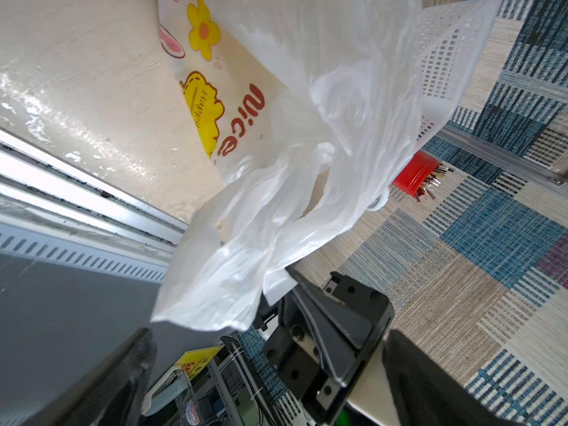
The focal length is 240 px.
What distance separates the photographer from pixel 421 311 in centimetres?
70.8

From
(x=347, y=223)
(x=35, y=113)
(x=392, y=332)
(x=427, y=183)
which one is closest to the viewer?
(x=392, y=332)

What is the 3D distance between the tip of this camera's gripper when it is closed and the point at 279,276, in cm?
5.3

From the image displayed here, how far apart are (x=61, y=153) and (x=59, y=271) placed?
0.537ft

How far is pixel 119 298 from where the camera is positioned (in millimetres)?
397

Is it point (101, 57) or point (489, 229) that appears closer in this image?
point (101, 57)

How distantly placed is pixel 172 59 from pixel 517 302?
89.4 cm

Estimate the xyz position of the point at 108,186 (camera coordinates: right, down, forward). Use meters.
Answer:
(-0.219, -0.030, 0.283)

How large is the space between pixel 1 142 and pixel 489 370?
0.96m

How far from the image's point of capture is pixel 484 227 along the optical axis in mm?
730

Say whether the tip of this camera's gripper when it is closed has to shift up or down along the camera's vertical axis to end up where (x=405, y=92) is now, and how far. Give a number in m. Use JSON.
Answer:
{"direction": "up", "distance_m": 0.100}

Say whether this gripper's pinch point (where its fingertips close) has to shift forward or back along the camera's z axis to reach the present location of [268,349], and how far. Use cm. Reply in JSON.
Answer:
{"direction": "forward", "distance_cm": 10.4}

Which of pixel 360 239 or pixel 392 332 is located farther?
pixel 360 239

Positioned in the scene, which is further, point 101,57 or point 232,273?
point 101,57

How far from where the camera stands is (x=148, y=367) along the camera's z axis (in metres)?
0.09

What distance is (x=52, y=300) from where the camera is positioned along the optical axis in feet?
1.05

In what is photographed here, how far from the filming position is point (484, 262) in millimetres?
699

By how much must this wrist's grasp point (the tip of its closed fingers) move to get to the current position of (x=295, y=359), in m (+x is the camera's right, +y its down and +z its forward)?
(0.014, 0.059, 0.092)

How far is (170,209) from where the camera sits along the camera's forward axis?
36.1cm

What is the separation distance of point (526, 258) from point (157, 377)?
1.05 metres

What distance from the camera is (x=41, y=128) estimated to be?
0.21 meters

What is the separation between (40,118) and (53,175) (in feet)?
0.20

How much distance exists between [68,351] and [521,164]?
117.4 cm

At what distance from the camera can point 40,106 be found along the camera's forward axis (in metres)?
0.20

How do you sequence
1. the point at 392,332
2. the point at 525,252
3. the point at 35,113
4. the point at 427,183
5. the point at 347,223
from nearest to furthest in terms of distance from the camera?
the point at 392,332
the point at 347,223
the point at 35,113
the point at 427,183
the point at 525,252

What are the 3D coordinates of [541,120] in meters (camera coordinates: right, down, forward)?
(0.641, -0.216, 0.625)

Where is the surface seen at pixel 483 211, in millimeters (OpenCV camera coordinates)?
(594, -6, 745)
